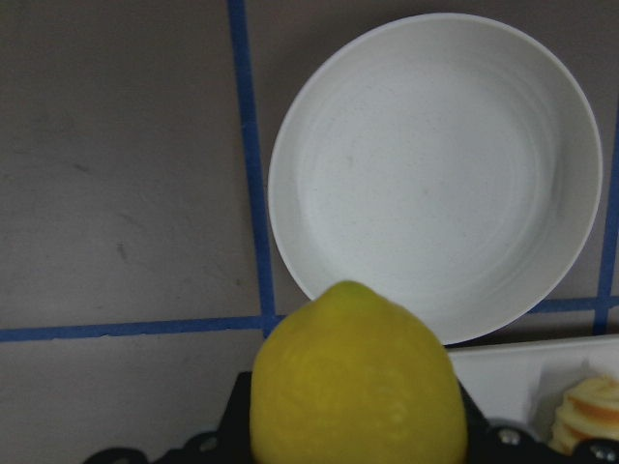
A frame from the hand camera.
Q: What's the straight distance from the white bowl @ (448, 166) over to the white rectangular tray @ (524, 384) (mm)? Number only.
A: 173
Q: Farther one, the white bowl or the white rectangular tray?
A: white rectangular tray
